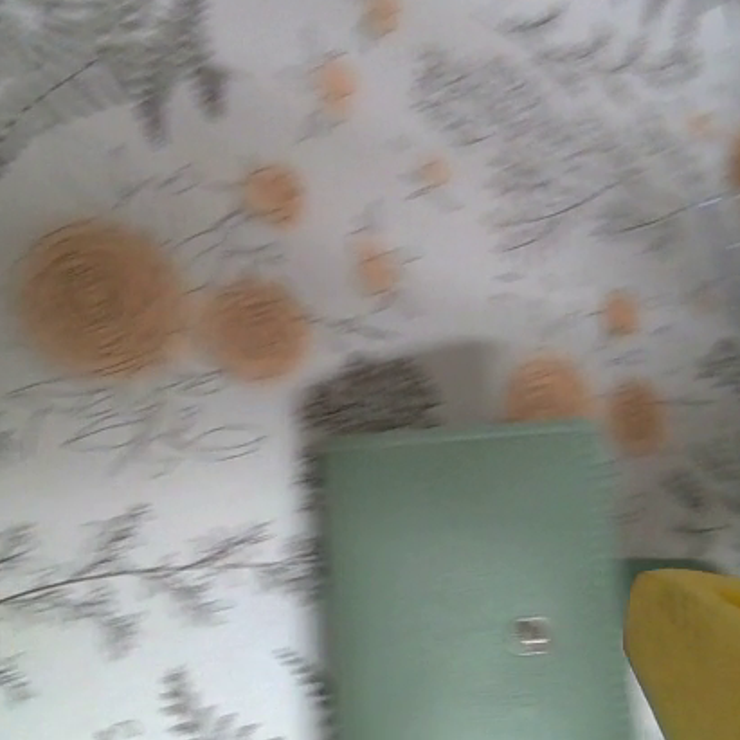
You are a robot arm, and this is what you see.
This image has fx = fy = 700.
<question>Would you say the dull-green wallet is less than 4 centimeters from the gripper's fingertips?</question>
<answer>No</answer>
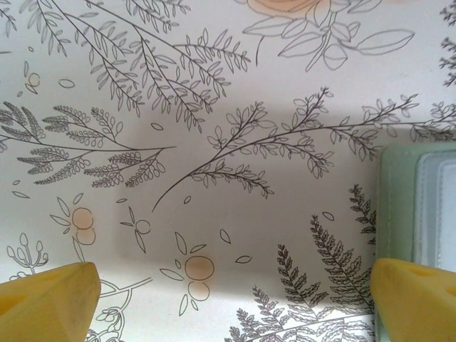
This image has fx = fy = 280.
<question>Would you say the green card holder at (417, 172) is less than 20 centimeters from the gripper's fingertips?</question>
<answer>Yes</answer>
